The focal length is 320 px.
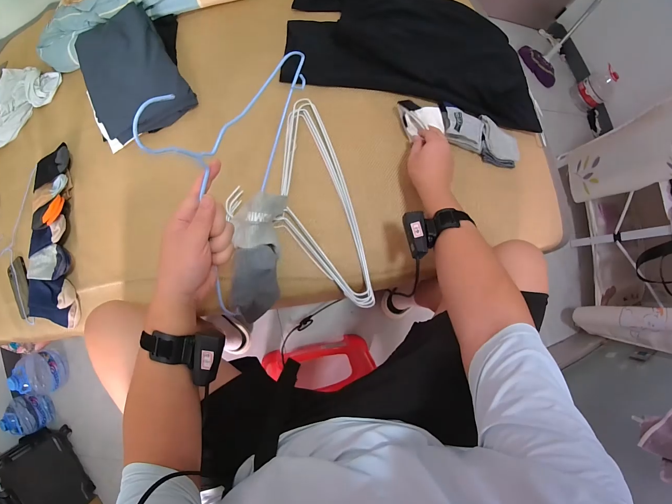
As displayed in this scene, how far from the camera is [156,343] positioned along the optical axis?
31.1 cm

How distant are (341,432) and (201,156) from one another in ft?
1.26

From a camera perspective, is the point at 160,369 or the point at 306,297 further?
the point at 306,297

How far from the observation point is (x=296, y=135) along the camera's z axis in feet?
1.87

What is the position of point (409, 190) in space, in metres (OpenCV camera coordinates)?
(0.140, -0.116, 0.587)

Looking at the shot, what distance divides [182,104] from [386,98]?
1.358 ft

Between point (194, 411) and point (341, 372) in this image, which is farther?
point (341, 372)

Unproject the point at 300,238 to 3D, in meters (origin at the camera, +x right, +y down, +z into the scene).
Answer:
(-0.061, -0.023, 0.558)

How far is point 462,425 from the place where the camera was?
0.40 metres

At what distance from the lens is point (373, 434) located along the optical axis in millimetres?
368

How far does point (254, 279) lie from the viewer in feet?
1.42

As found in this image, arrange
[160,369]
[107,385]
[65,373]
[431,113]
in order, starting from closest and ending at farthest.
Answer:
[160,369]
[107,385]
[431,113]
[65,373]

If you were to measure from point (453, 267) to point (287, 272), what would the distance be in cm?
29.0

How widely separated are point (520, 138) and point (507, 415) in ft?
2.01

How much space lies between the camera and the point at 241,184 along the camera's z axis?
21.47 inches

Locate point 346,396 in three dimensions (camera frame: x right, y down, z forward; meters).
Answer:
(0.019, 0.228, 0.467)

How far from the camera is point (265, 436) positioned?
383 millimetres

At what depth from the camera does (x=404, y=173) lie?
0.59 m

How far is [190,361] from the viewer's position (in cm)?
33.3

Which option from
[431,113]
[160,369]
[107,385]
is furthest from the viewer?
[431,113]

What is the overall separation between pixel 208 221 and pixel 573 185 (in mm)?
1243

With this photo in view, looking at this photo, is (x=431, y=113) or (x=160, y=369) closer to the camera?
(x=160, y=369)

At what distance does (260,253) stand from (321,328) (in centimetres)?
57.1
